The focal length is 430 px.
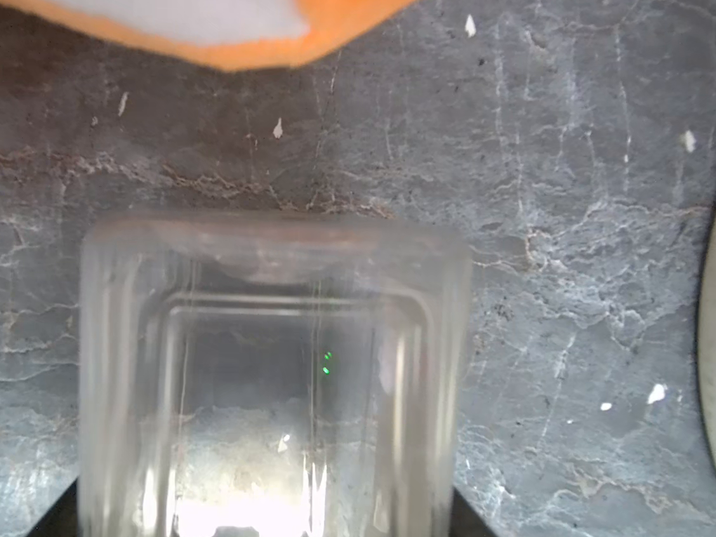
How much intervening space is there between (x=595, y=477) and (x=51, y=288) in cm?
16.2

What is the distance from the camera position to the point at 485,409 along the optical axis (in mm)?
135

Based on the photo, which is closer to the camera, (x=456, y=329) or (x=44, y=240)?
(x=44, y=240)

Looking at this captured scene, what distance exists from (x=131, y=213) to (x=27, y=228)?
0.084ft

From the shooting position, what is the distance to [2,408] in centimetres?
9.3

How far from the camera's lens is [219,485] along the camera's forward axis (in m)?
0.111

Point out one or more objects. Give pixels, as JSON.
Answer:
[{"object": "clear green-white labelled bottle", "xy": [270, 377]}]

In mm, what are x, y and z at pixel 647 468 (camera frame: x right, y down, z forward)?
(82, 55, 154)

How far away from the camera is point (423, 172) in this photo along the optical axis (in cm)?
12.1

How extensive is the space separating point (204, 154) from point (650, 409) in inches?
5.78

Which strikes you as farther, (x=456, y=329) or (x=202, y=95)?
(x=456, y=329)

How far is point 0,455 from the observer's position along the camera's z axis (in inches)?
3.71

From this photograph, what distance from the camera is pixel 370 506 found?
126 mm

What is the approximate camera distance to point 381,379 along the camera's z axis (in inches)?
4.86

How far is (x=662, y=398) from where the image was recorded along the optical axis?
0.503 ft

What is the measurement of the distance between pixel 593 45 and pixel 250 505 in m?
0.150

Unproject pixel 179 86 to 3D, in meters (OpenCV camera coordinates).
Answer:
(-0.045, -0.043, 0.097)

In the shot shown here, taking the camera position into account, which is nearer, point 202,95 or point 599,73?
point 202,95
